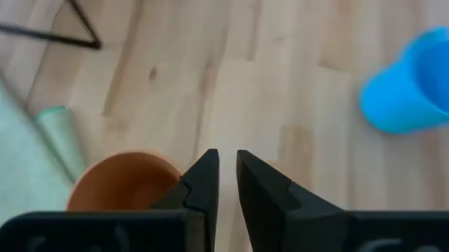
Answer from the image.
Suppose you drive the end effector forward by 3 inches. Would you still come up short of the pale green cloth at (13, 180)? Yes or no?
yes
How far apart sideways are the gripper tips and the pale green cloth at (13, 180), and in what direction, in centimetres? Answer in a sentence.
The left-right offset of the pale green cloth at (13, 180) with respect to the end effector is 21.3 centimetres left.
